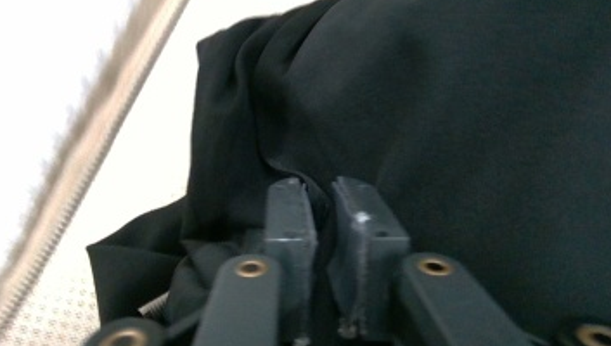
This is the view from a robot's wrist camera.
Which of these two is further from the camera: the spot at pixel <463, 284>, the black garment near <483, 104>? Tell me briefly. The black garment near <483, 104>, I'd say.
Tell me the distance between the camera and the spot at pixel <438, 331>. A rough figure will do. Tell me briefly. Its depth is about 5 centimetres.
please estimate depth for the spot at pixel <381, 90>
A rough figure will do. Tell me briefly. Maybe 9 centimetres.
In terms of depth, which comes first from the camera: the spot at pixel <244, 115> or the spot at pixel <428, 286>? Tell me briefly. the spot at pixel <428, 286>
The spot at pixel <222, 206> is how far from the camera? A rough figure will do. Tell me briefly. 10 centimetres.
